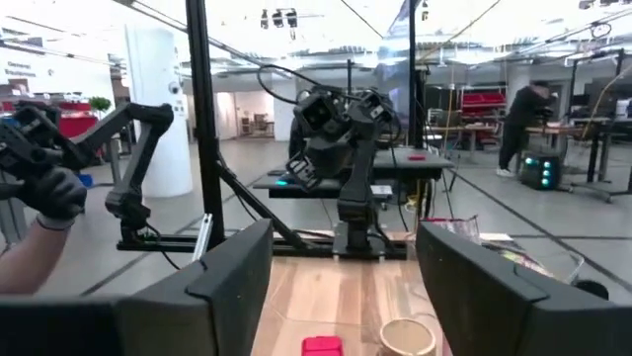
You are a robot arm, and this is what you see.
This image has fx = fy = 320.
What would it take, sideways and vertically, for the arm to point at the cup @ (405,337)?
Options: 85 mm to the left, 223 mm up | 85 mm to the left, 223 mm down | 85 mm to the right, 223 mm up | 85 mm to the right, 223 mm down
=> 85 mm to the right, 223 mm down
What forward distance along the approach axis separates the fingertips from the cup @ (405,337)?
Options: 165 mm | 114 mm
=> 165 mm
